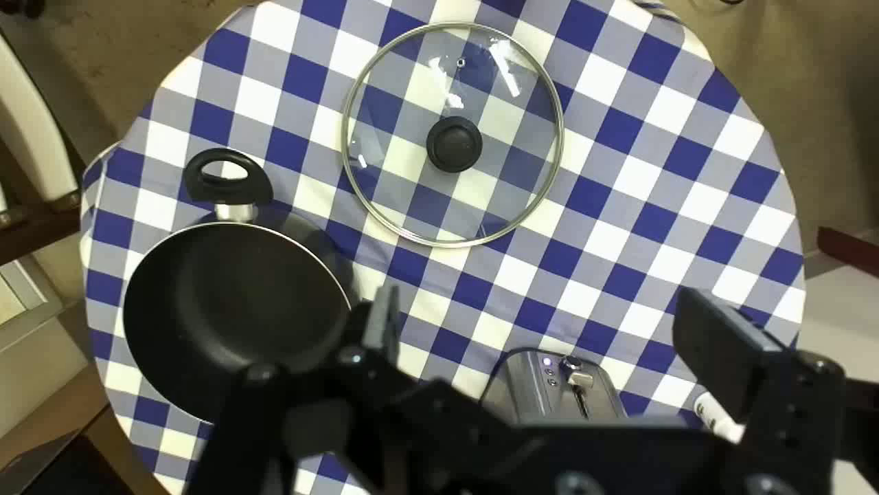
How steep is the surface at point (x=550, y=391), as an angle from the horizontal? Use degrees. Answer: 81
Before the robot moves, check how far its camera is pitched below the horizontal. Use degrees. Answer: 72
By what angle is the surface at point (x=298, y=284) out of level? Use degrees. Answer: 3
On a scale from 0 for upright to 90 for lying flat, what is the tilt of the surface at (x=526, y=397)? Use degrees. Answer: 6
